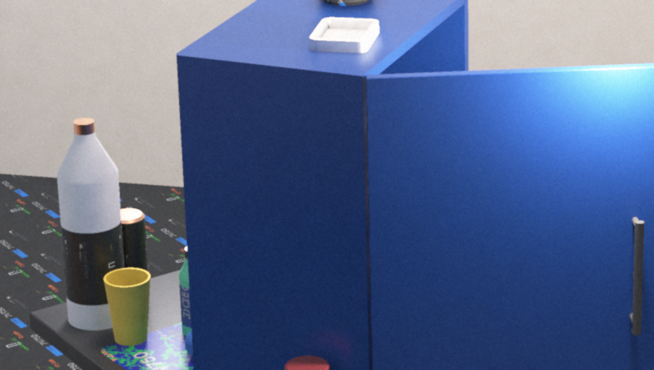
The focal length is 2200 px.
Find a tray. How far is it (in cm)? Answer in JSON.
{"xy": [344, 35], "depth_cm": 277.8}
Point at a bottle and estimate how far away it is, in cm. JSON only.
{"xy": [89, 227], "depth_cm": 316.7}
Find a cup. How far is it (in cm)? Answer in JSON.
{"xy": [129, 304], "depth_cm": 314.5}
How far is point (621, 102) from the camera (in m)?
2.655
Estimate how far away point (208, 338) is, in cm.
286.4
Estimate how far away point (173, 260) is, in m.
5.472
